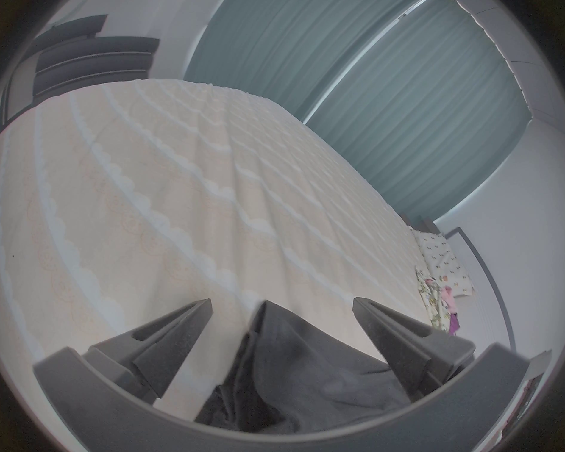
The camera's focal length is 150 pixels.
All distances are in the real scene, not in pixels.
Judging from the image, how far is the spot at pixel (324,320) from the spot at pixel (325,156)? -> About 66.3 cm.
Judging from the image, how far is the spot at pixel (168,187) from the spot at pixel (356,214)? -> About 44.3 cm.
Judging from the image, how far is the spot at pixel (376,247) from the spot at pixel (237,308)? -> About 39.3 cm.
Which is farther out, the spot at pixel (168,187) or the spot at pixel (294,94)? -> The spot at pixel (294,94).
Is the spot at pixel (325,156) less than 30 cm from the camera? Yes or no? -> No.
